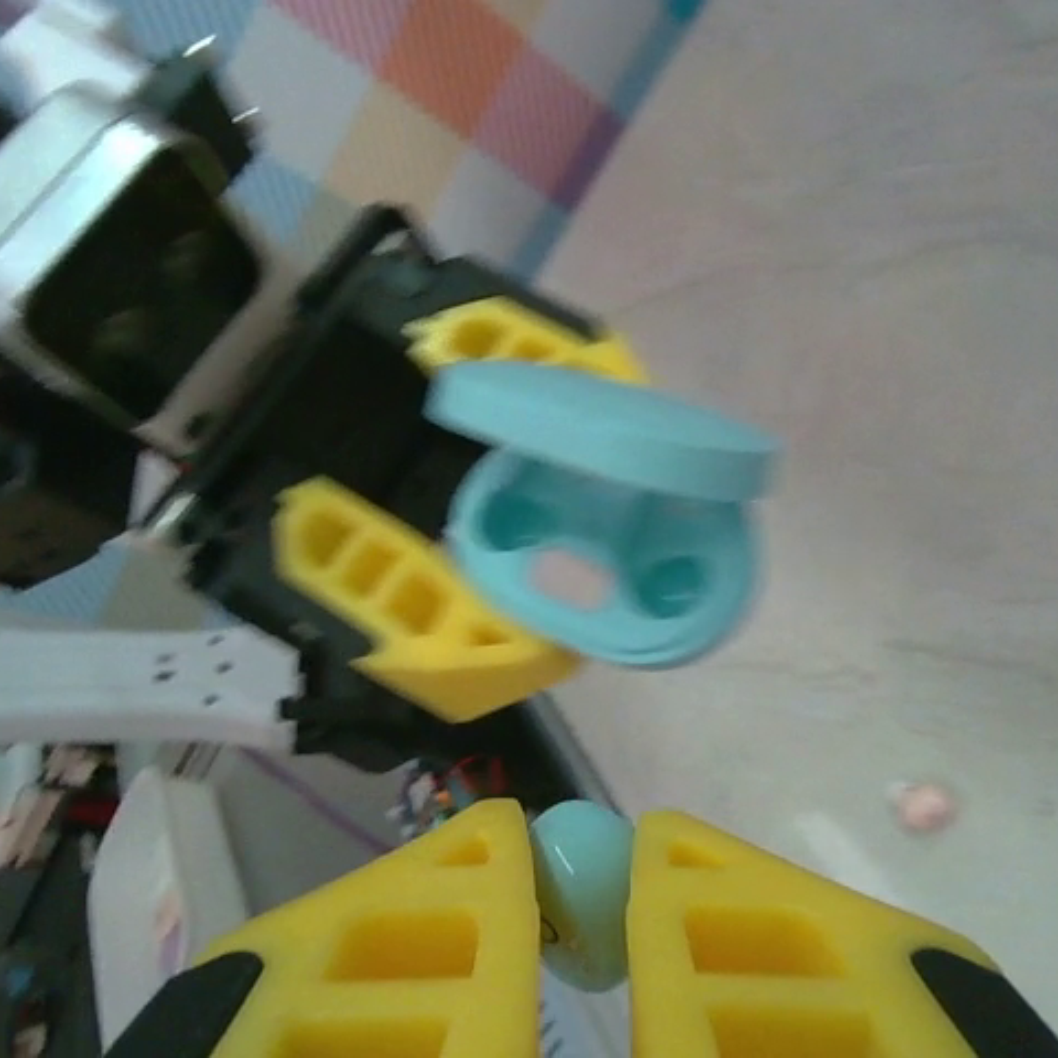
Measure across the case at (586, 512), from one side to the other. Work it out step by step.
Real span ~ 4.5 cm
Opposite edges: (555, 637), (619, 381)
Span in pixels = sqrt((619 - 555)**2 + (637 - 381)**2) = 264 px
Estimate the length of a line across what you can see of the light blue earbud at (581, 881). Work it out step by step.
Real span ~ 1.9 cm
Opposite edges: (581, 801), (581, 988)
Span in pixels = 988 - 801 = 187 px
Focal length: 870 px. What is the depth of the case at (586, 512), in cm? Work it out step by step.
Distance = focal length * real span / span in pixels = 870 * 4.5 / 264 = 14.8 cm
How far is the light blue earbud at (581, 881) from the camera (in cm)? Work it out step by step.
Distance = focal length * real span / span in pixels = 870 * 1.9 / 187 = 8.8 cm
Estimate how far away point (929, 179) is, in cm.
44.7
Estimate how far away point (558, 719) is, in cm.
53.7
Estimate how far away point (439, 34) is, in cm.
63.4
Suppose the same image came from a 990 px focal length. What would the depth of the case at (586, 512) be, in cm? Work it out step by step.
Distance = focal length * real span / span in pixels = 990 * 4.5 / 264 = 16.9 cm
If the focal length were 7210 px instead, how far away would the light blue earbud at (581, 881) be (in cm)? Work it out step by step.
Distance = focal length * real span / span in pixels = 7210 * 1.9 / 187 = 73.3 cm
